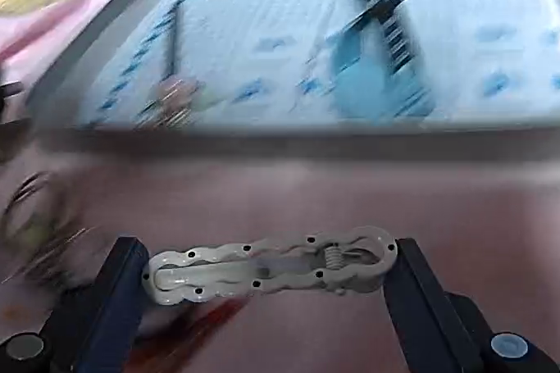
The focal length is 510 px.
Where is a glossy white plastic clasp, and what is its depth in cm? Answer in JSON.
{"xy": [270, 273], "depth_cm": 10.9}
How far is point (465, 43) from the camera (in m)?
0.29
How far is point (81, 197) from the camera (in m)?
0.27
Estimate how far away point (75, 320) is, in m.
0.08
